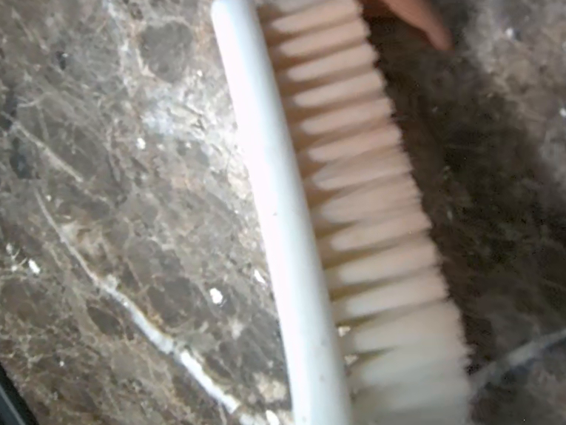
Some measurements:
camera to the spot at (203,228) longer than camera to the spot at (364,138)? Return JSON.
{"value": true}
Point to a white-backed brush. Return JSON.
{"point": [291, 203]}
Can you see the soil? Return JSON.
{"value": false}
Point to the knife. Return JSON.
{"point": null}
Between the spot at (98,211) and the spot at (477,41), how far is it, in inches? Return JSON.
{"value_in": 4.8}
